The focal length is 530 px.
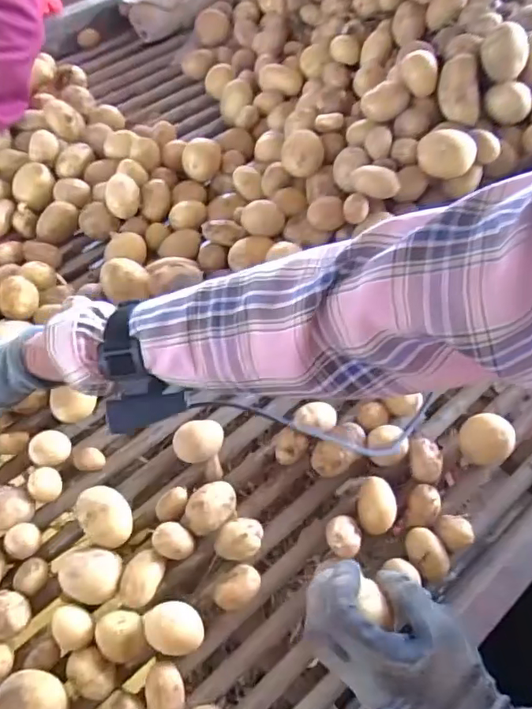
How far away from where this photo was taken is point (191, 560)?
488 millimetres

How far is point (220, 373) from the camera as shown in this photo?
40.8cm

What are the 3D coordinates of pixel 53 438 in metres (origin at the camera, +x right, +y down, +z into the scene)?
(-0.207, 0.082, 0.520)

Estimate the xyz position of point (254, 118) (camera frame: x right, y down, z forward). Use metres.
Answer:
(-0.016, -0.325, 0.738)

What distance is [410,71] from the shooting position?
23.91 inches

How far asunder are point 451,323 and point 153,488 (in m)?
0.351

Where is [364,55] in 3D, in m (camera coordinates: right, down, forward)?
(0.127, -0.385, 0.689)

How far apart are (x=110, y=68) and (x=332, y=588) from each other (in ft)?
2.773

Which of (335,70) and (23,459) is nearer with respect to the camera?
(23,459)

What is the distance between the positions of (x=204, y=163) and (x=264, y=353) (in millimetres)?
393

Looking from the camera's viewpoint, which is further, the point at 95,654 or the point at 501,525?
the point at 501,525

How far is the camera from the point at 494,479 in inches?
21.77

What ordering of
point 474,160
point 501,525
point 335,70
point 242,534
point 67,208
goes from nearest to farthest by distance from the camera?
point 242,534, point 501,525, point 474,160, point 67,208, point 335,70

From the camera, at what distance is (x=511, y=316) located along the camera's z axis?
0.944 feet

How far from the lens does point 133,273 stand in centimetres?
57.9

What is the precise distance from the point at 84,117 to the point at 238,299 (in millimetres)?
528

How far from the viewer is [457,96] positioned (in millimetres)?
594

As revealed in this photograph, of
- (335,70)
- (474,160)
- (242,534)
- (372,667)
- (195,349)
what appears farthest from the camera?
(335,70)

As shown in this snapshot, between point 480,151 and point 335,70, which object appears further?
point 335,70

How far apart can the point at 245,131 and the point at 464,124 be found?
0.284m

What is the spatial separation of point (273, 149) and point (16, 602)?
580 mm

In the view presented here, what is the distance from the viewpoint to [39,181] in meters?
0.689

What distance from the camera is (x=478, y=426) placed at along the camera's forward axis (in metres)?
0.517
